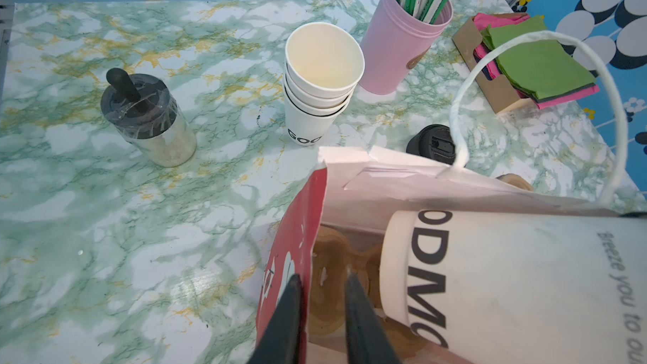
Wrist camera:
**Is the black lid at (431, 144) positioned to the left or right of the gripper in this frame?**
Going by the photo, right.

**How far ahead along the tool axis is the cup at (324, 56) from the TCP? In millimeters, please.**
The cup at (324, 56): 255 millimeters.

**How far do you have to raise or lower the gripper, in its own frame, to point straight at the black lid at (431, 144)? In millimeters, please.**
You'd move 77 millimeters down.

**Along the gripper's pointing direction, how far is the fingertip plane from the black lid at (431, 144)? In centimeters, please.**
About 27.8 centimeters.

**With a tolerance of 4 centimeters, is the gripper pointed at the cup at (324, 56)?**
No.

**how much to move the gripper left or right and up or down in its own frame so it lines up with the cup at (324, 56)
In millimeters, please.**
It's 7 millimeters right and 51 millimeters up in the gripper's frame.

